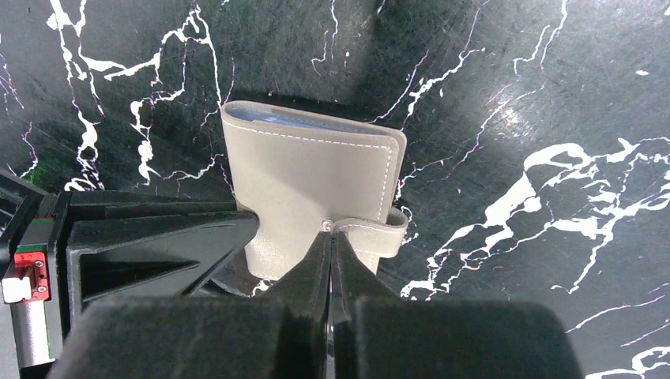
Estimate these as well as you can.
How far does the camera sit from the surface at (602, 335)? 18.9 cm.
Now find how far the surface at (22, 287) is from the surface at (602, 335). 26.9 cm.
Tell me which of the surface at (22, 287) and the surface at (159, 218) is more distant from the lens. The surface at (159, 218).
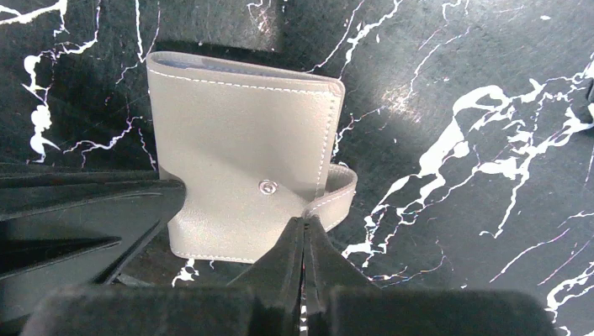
How far does the camera sit from the surface at (120, 58)? 15.1 cm.
Now find how far the surface at (306, 172) is from the surface at (520, 190). 10.8 cm.
Tell me which of the surface at (416, 282) and the surface at (126, 66) is more distant from the lens. The surface at (416, 282).
